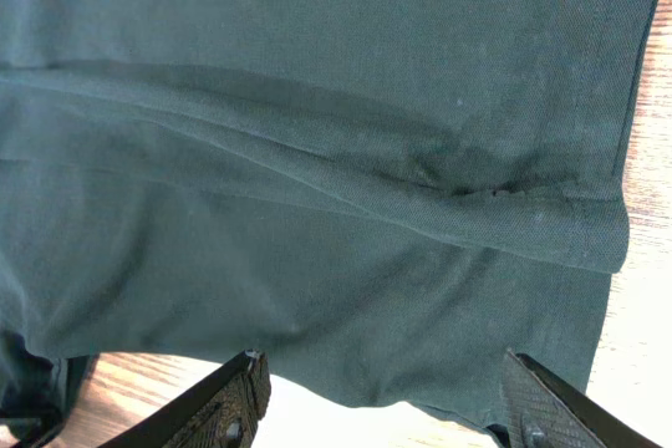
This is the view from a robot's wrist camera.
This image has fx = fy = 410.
[request] What move in the plane normal to the approach direction makes the tool tip face the black fabric at x=306, y=178 head-on?
[reply] 4.1 cm left / 0.5 cm up.
[request] What is the depth gap between the gripper fingertips and the black fabric at x=306, y=178, along the approach direction only?
[reply] 12.7 cm.
